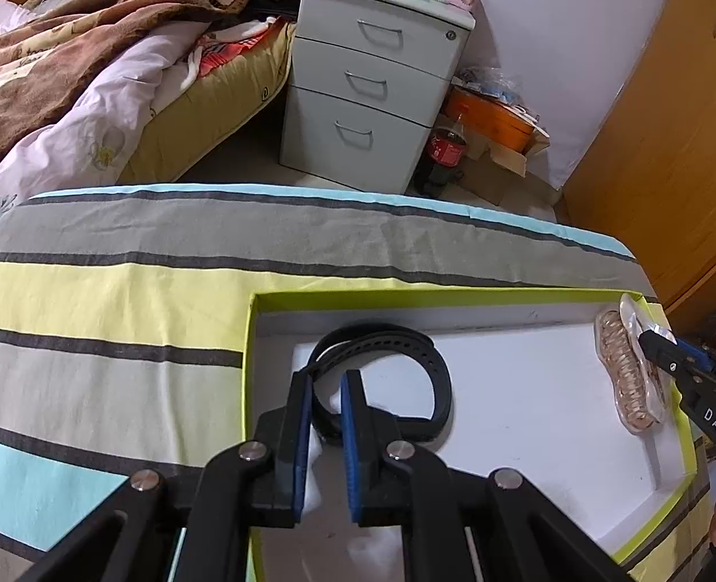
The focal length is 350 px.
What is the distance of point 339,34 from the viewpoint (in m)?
0.654

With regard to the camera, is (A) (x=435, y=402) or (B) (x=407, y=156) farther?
(B) (x=407, y=156)

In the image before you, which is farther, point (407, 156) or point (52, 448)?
point (407, 156)

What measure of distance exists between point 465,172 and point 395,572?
3.833 ft

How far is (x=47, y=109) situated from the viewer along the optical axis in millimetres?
297

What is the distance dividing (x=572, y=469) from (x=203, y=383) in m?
0.197

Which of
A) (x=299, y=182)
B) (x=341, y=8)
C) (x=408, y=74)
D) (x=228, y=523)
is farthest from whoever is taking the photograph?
(x=299, y=182)

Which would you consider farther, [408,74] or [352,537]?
[408,74]

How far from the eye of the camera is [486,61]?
97.2 cm

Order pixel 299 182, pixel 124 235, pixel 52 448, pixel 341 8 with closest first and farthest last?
1. pixel 52 448
2. pixel 124 235
3. pixel 341 8
4. pixel 299 182

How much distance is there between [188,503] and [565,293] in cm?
20.6

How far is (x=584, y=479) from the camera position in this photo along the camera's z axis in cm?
14.9

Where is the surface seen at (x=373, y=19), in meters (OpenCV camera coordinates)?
(0.051, -0.602, 0.610)

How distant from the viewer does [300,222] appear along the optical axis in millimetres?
199

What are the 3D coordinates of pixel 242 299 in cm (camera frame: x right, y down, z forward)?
(-5.5, 0.4, 16.1)

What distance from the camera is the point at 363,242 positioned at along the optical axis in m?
0.201

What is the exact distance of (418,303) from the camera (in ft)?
0.511

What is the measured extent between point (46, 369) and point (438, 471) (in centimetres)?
16.8

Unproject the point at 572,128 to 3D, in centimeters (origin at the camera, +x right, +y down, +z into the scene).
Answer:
(83.1, -60.5, 105.0)

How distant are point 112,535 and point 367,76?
0.891 meters

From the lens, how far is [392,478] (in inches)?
2.94

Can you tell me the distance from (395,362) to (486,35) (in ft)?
4.047

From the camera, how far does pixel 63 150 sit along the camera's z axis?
268mm
